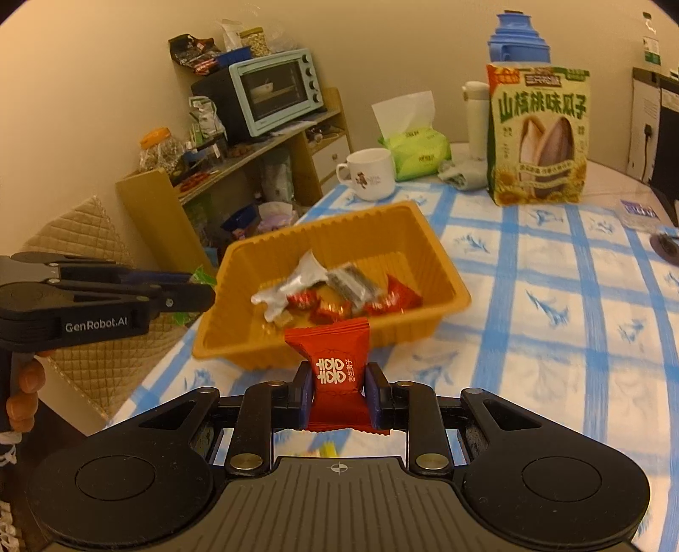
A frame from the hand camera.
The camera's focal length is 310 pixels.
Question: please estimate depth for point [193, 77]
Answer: Roughly 98.8 centimetres

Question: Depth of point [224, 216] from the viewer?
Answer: Roughly 127.7 centimetres

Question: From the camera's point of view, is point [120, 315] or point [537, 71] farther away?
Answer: Point [537, 71]

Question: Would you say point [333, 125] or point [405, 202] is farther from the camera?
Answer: Point [333, 125]

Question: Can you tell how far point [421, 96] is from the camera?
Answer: Roughly 54.0 centimetres

